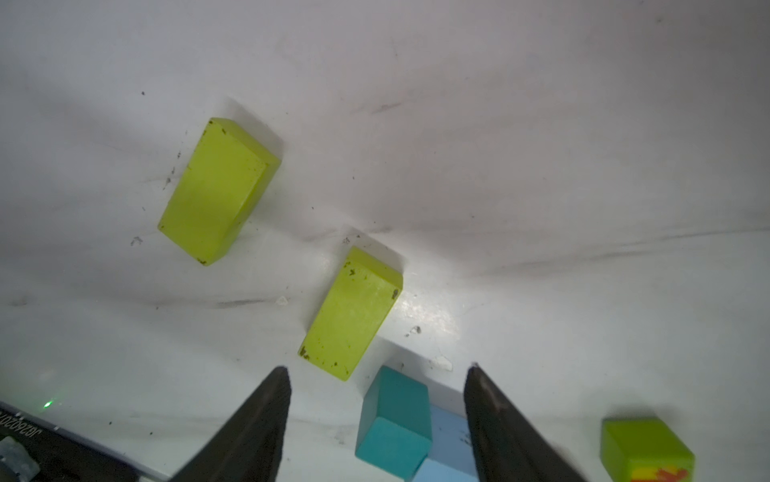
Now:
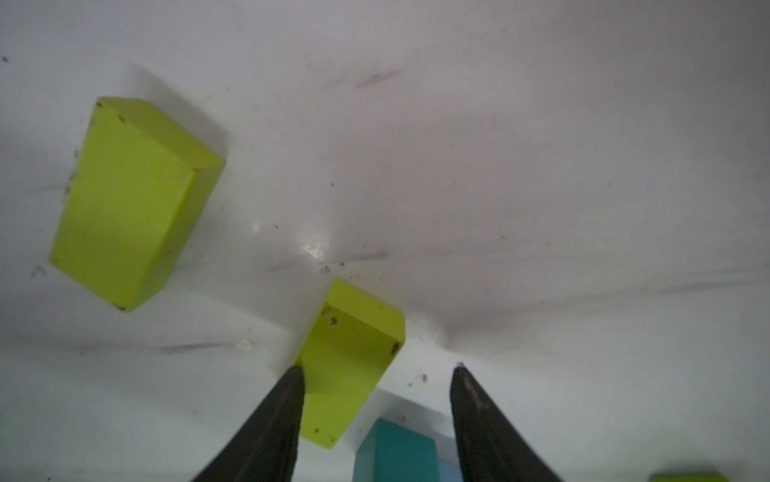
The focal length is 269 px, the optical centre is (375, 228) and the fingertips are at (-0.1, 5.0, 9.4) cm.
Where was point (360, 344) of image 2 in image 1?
[370, 292]
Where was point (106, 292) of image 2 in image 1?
[193, 250]
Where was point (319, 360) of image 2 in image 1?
[340, 305]
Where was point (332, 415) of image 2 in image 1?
[348, 350]
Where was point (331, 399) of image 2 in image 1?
[347, 336]
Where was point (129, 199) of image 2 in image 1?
[220, 183]
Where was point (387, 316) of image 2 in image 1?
[390, 275]
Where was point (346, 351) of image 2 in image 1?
[360, 297]
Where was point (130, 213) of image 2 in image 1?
[220, 192]
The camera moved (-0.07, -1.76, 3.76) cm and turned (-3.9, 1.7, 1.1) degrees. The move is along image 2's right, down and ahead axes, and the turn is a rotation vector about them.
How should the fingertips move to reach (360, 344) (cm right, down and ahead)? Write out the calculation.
Same point in image 1: (370, 292)
Lens distortion: small
Corrected for the turn = (370, 292) rotated by (3.9, -1.7, -1.1) degrees = (363, 273)
Parallax in y = 273 - 344 = -71 px
Pixels from centre = 273 - 228 = 45 px
Depth = (focal length * move down - pixels from centre * move ahead) / parallax = (269 * (-1.76) - 45 * 3.76) / (-71) = (-473.44 - 169.2) / (-71) = -642.64 / (-71) = 9.1 cm
Right of the camera ~ -0.5 cm
Down from the camera ~ 3.6 cm
From the fingertips = (right, down, depth) - fingertips = (-0.5, 3.6, 9.1) - (-0.1, 5.0, 9.4) = (-0.4, -1.4, -0.3) cm
Between the fingers? maybe
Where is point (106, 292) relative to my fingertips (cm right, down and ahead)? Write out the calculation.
Same point in image 1: (193, 250)
Lens distortion: small
Corrected for the turn = (193, 250) rotated by (3.9, -1.7, -1.1) degrees = (182, 236)
Parallax in x = 182 - 106 = 76 px
Pixels from centre = 182 - 375 = -193 px
Depth = (focal length * move right - pixels from centre * move ahead) / parallax = (269 * (-0.07) - (-193) * 3.76) / 76 = (-18.83 - (-725.68)) / 76 = 706.85 / 76 = 9.3 cm
Right of the camera = (x - centre x) * depth / focal length = (106 - 375) * 9.3 / 269 = -9.3 cm
Down from the camera = (y - centre y) * depth / focal length = (292 - 228) * 9.3 / 269 = 2.2 cm
From the fingertips = (right, down, depth) - fingertips = (-9.3, 2.2, 9.3) - (-0.1, 5.0, 9.4) = (-9.2, -2.8, -0.1) cm
Between the fingers? no
